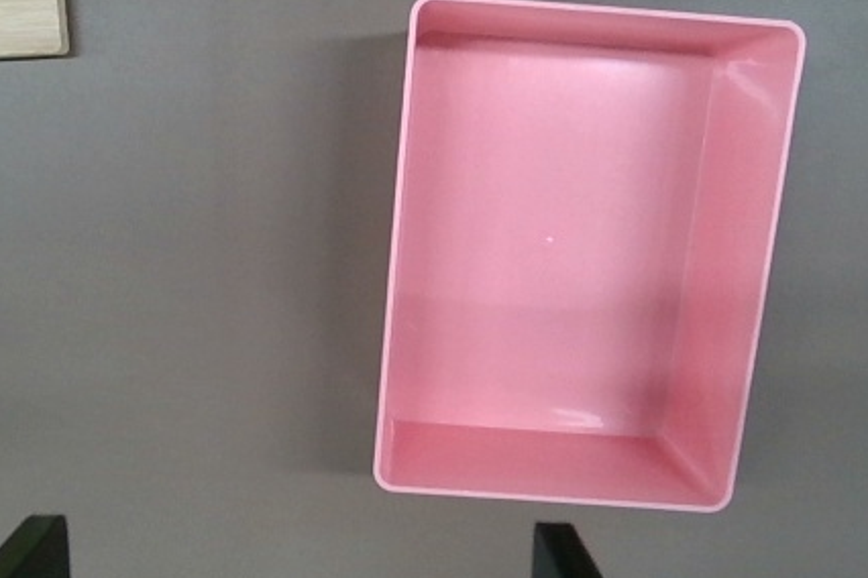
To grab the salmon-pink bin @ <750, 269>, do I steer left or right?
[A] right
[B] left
[A]
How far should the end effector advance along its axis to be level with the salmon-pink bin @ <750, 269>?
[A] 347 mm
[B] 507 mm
[A]
